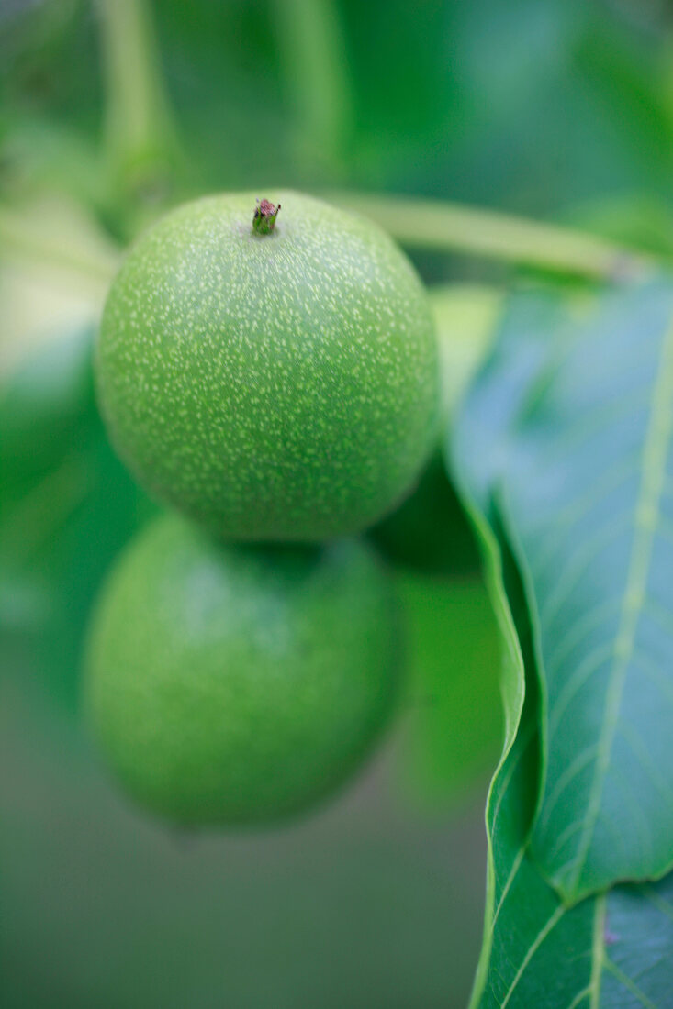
point (216, 460) further from lens than the blurred branch located at (495, 238)
A: Yes
B: No
Answer:
B
Distance between the green leaf located at (449, 686) and the blurred branch located at (495, 238) please
A: 7.2 cm
B: 14.4 cm
Answer:
A
Need to know the nearer one: the green leaf located at (449, 686) or point (176, 396).
A: the green leaf located at (449, 686)
B: point (176, 396)
Answer:
B
Determine whether point (256, 85) is located at a distance greater than 60 cm from the camera.
A: No
B: Yes
Answer:
A
